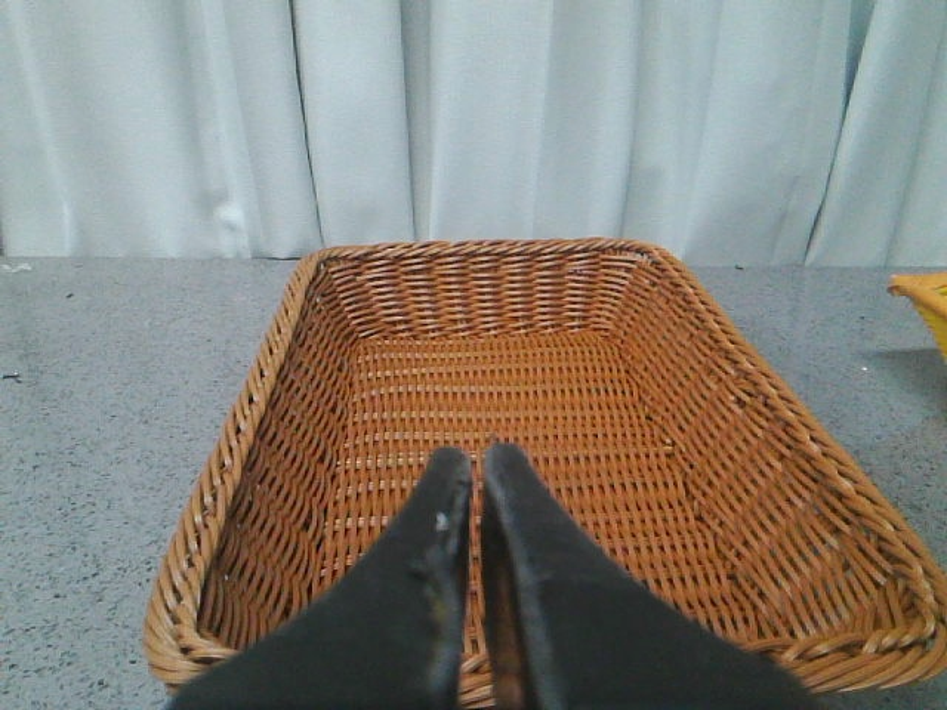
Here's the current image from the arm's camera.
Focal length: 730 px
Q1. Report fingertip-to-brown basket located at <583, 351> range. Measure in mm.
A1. 361mm.

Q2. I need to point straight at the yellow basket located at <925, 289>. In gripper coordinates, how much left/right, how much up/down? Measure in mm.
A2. Right: 275mm, down: 62mm.

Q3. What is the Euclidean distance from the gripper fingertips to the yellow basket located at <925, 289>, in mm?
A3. 426mm.

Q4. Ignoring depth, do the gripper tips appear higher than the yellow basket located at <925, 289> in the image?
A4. No.

